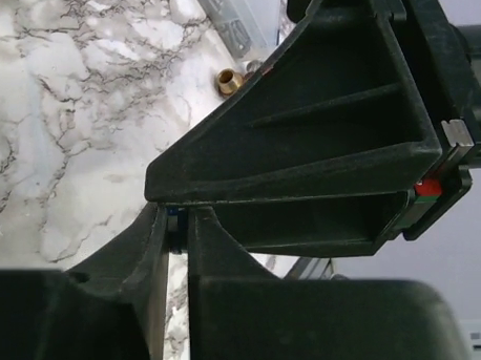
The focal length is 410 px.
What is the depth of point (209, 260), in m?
0.085
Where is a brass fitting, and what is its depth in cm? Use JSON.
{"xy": [229, 80], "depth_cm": 42.1}
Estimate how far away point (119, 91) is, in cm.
28.4
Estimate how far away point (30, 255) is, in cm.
20.7
